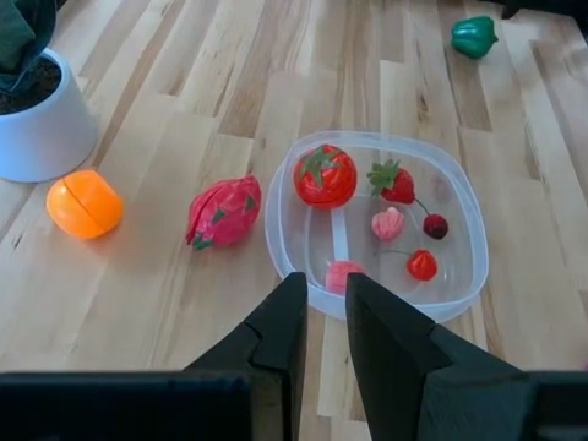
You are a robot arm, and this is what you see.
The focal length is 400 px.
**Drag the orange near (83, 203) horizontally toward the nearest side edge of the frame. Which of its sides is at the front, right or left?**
left

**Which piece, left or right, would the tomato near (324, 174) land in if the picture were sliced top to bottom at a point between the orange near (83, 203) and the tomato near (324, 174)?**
right

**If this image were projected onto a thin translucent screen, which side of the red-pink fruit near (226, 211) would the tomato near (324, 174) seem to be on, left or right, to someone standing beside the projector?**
right

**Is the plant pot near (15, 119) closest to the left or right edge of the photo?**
left

